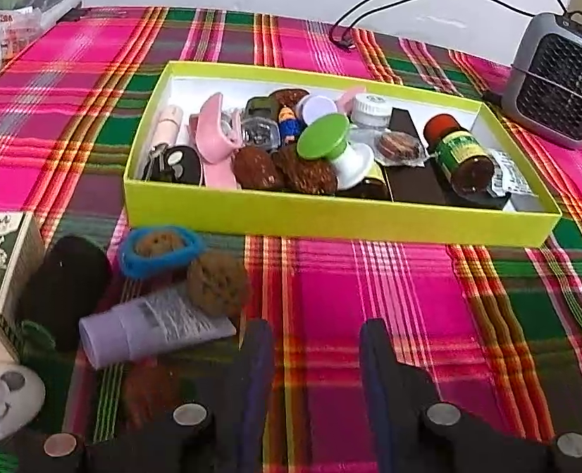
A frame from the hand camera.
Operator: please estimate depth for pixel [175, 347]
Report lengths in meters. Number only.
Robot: 0.182
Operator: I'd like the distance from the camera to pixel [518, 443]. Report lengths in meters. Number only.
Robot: 0.071
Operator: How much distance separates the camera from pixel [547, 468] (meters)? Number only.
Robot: 0.063
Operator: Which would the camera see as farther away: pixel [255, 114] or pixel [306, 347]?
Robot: pixel [255, 114]
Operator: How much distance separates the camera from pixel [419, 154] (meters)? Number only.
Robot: 0.263
